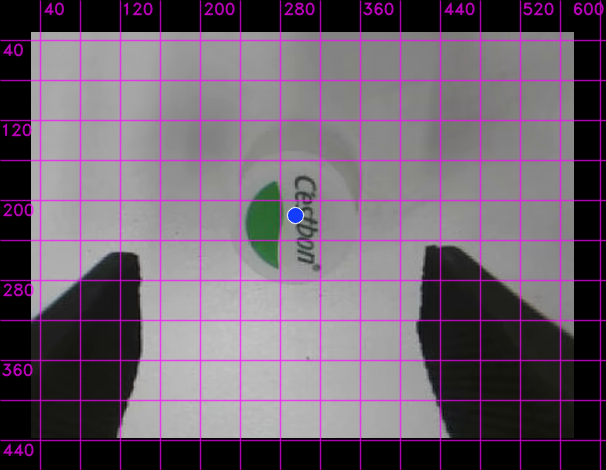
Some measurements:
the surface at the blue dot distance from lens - 14 cm.
